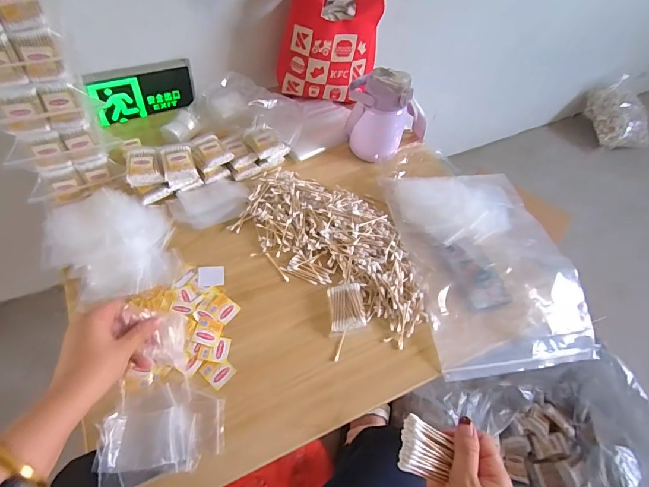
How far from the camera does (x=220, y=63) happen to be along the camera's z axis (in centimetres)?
87.4

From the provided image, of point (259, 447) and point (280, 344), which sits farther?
point (280, 344)

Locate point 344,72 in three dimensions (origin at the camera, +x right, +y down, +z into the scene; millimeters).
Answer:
(43, -378, 872)

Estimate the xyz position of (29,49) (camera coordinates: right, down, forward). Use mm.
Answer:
(-417, -274, 525)

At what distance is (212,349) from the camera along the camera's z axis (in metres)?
0.57

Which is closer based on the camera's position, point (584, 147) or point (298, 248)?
point (298, 248)

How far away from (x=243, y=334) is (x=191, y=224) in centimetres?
22.8

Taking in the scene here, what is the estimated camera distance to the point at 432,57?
1882 mm

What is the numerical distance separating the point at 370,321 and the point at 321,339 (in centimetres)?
8.6

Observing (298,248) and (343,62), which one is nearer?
(298,248)

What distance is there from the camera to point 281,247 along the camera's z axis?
2.253 ft

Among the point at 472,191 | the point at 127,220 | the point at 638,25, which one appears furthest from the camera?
the point at 638,25

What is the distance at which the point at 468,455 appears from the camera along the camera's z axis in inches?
14.26

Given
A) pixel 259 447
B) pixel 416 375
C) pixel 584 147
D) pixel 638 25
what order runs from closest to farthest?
pixel 259 447, pixel 416 375, pixel 638 25, pixel 584 147

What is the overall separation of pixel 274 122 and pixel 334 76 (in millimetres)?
179

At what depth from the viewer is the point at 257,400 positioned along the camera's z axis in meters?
0.55

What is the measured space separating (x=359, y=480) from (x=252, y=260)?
1.202 ft

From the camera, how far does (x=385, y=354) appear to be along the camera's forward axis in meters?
0.60

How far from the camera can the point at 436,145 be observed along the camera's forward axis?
2.01 metres

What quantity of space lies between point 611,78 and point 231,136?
6.004ft

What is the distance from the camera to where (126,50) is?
30.18 inches

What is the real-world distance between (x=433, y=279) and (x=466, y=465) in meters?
0.36

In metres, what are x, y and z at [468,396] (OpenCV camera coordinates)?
(0.348, 0.371, 0.972)
